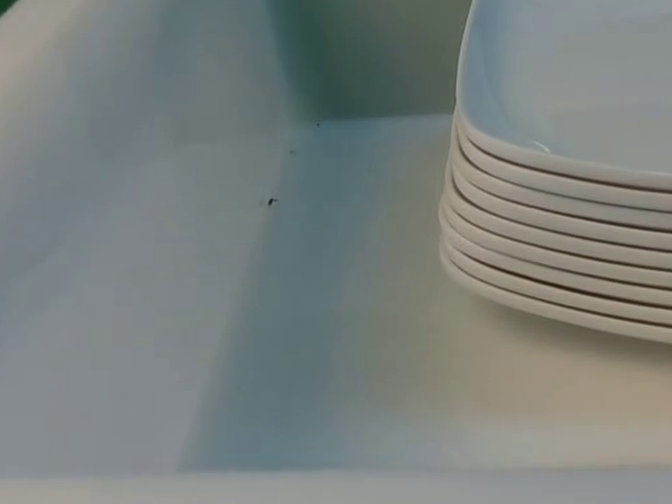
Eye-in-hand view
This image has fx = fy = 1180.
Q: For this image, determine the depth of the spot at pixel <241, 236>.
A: about 490 millimeters
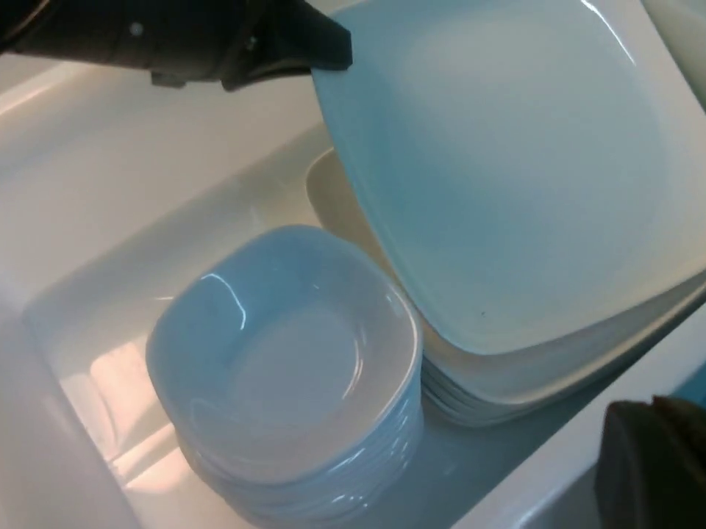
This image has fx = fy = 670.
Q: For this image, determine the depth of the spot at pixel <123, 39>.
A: about 320 millimeters
